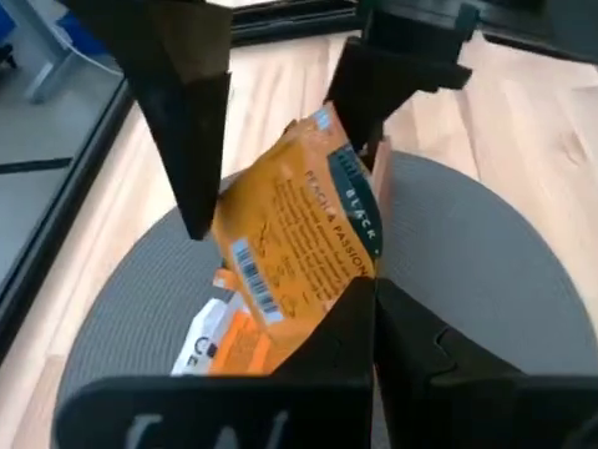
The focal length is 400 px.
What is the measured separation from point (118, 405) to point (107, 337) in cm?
32.3

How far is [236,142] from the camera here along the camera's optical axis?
0.432m

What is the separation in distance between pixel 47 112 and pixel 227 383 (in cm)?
264.0

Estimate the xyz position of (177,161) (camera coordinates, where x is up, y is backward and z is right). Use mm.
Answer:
(18, -121, -35)

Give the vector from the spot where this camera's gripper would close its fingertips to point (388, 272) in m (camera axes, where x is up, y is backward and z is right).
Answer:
(-0.016, -0.191, 0.047)

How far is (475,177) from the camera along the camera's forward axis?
13.11 inches

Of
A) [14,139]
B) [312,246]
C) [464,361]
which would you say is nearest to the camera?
[464,361]

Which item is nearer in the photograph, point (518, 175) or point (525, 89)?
point (518, 175)

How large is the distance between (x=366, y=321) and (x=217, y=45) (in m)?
0.097

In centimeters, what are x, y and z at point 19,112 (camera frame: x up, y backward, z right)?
(60.0, -230.6, -149.7)

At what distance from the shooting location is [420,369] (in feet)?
0.195

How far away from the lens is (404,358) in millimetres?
67

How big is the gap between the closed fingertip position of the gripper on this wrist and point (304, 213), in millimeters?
30

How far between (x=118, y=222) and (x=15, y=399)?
161 millimetres

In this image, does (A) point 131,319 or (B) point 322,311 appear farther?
(A) point 131,319

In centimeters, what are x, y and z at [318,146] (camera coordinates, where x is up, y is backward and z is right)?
(2.1, -11.0, 0.5)

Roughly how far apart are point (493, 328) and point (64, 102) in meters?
2.549

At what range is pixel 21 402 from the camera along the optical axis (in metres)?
0.310

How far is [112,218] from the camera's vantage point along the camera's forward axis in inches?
15.99

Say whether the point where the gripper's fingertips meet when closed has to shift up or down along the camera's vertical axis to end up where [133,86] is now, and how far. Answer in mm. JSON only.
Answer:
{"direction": "up", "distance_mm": 56}

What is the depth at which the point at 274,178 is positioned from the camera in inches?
4.75

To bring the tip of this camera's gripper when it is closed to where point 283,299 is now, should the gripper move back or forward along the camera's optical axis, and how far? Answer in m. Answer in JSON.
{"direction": "forward", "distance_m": 0.021}

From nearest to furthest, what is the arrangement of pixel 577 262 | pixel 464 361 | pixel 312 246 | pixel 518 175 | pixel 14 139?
pixel 464 361 < pixel 312 246 < pixel 577 262 < pixel 518 175 < pixel 14 139

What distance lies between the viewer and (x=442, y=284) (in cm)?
28.2

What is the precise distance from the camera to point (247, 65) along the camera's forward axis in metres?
0.518

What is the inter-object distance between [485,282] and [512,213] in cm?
6.6

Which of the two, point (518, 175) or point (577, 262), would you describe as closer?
point (577, 262)
